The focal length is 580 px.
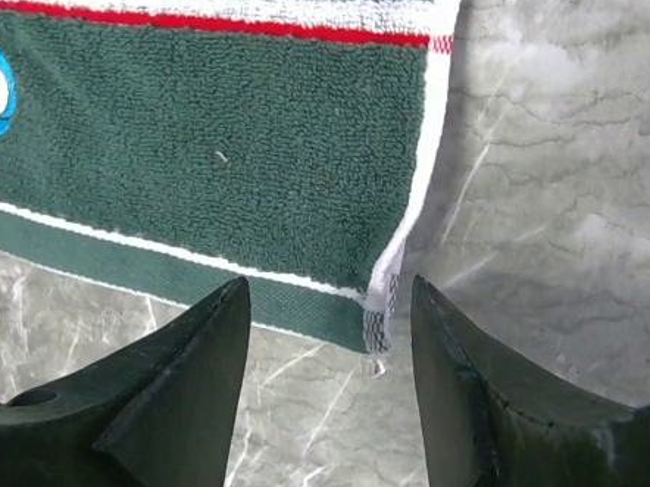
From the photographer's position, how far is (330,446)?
205mm

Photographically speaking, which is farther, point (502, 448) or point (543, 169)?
point (543, 169)

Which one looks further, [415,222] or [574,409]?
[415,222]

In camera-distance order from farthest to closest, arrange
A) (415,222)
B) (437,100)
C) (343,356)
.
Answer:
(343,356), (415,222), (437,100)

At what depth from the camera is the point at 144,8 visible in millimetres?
175

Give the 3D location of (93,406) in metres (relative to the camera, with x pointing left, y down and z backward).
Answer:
(0.028, 0.020, -0.072)

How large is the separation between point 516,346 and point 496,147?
0.192ft

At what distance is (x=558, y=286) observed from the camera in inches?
6.22

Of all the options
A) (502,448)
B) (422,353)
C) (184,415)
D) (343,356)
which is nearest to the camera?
(502,448)

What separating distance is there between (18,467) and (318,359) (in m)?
0.150

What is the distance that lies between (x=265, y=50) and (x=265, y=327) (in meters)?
0.086

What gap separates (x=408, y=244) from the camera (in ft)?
0.566

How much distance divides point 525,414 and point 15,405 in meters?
0.064

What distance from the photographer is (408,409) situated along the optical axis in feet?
0.618

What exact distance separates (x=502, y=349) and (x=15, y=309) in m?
0.225

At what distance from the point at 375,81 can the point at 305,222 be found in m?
0.046

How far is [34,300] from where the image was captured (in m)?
0.246

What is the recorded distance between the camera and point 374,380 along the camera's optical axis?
0.190m

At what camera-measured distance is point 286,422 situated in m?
0.210

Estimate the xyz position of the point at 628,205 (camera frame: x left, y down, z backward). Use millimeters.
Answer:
(-78, -10, -145)

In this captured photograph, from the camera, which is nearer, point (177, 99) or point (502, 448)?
point (502, 448)

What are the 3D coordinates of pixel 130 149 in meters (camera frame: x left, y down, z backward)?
(0.063, -0.031, -0.190)

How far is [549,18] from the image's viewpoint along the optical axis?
0.140m
